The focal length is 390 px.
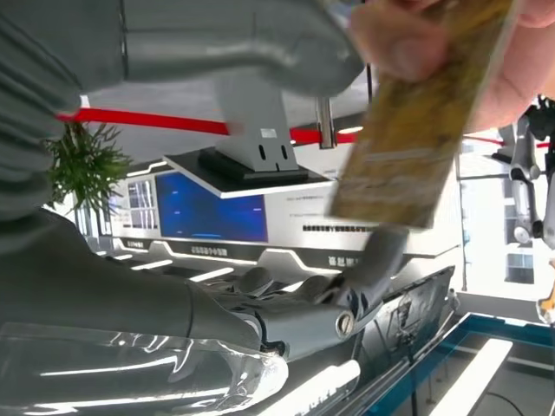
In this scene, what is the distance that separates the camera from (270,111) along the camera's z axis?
1.263m

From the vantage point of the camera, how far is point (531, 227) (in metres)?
1.655

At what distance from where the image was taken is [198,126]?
3.805ft

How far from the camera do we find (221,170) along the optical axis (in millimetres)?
1257

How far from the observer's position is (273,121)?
4.152 ft

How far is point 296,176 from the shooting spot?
1294 millimetres

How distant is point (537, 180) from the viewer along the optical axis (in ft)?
5.458

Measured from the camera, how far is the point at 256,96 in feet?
4.043

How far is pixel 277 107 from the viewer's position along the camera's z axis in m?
1.282
